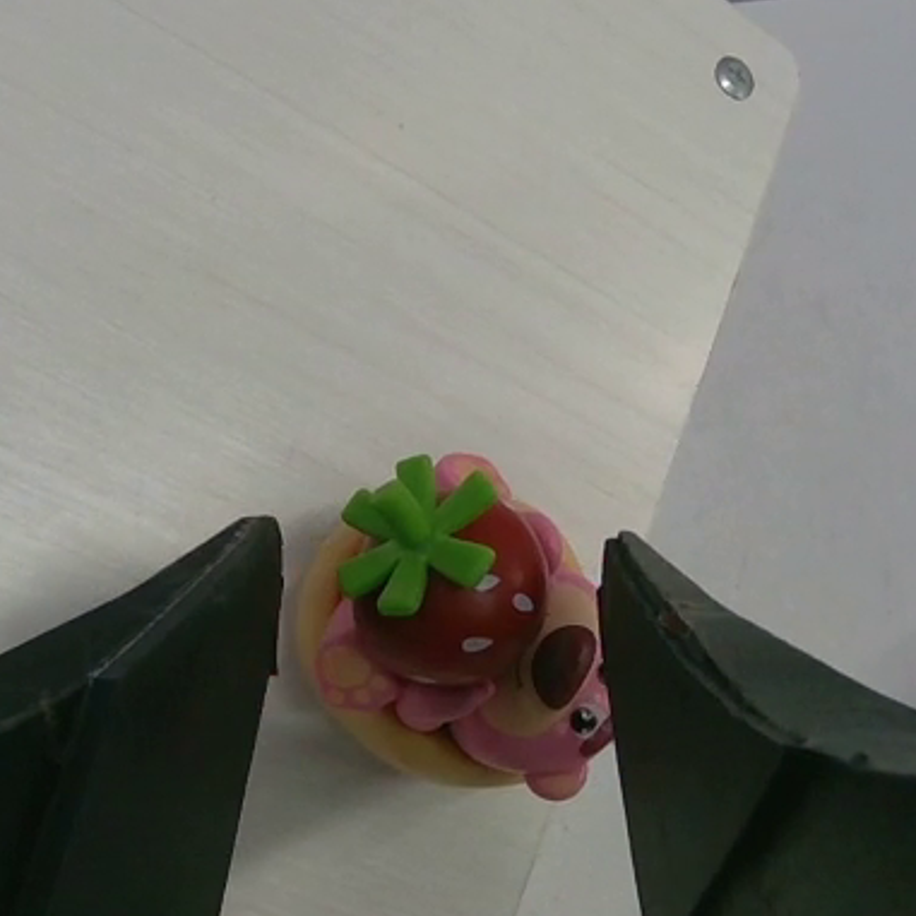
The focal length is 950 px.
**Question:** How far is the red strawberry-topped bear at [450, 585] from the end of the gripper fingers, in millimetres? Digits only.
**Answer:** 12

